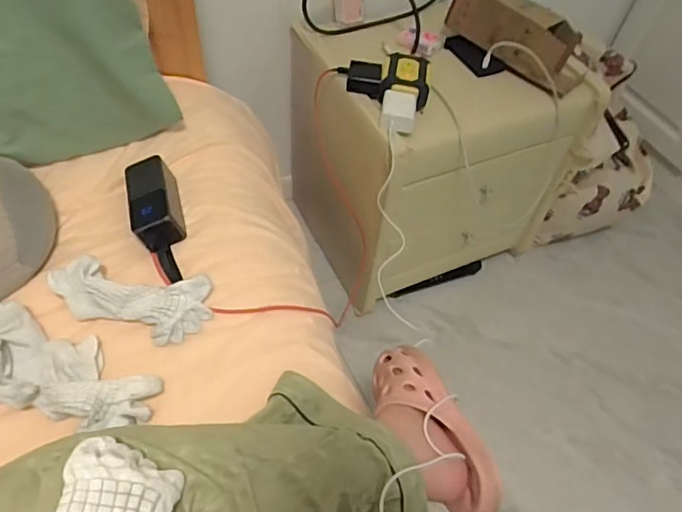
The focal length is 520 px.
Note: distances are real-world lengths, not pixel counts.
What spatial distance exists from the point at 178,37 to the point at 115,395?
0.56 m

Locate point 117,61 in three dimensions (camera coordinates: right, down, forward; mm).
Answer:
(-284, -247, 672)

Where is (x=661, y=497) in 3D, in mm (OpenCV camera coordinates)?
(617, 465, 995)

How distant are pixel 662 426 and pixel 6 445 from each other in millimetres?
1209

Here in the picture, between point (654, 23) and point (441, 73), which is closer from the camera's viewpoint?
point (441, 73)

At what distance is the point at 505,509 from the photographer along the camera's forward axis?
37.91 inches

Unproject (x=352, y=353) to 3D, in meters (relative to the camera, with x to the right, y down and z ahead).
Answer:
(0.027, 0.219, 1.166)

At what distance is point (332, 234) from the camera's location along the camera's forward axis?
1.22m

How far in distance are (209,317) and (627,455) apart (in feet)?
3.01

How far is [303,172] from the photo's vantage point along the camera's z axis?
1.25 m

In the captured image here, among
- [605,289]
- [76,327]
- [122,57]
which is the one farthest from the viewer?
[605,289]

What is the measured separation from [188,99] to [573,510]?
1.04m

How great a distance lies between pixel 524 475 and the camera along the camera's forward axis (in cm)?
106.1

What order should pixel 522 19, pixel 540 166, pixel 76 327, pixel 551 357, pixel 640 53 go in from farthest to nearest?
1. pixel 640 53
2. pixel 551 357
3. pixel 540 166
4. pixel 522 19
5. pixel 76 327

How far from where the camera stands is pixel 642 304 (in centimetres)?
130.5

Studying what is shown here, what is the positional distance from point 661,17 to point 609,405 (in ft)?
3.44

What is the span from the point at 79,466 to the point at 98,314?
281 mm

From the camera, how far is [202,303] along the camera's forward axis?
619 mm

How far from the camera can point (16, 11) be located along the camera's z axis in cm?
61.1

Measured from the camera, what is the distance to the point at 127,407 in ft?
1.74

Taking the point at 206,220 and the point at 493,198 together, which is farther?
the point at 493,198

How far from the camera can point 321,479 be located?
1.517 ft

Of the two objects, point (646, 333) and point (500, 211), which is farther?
point (646, 333)
